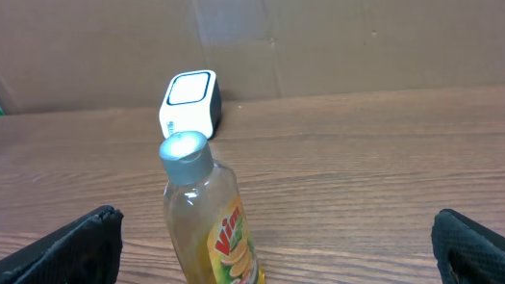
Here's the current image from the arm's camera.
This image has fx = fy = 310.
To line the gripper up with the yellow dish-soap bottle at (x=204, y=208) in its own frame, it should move 5.5 centimetres to the left and 7.8 centimetres down.
